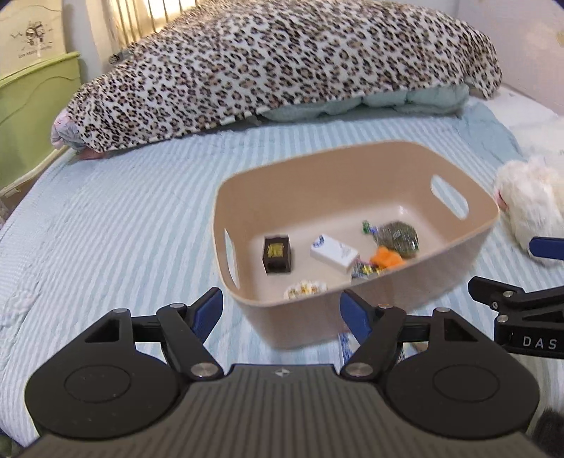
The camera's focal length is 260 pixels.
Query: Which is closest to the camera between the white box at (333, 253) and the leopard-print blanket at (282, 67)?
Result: the white box
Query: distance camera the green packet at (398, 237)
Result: 12.7 inches
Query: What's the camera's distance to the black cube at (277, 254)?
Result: 12.7 inches
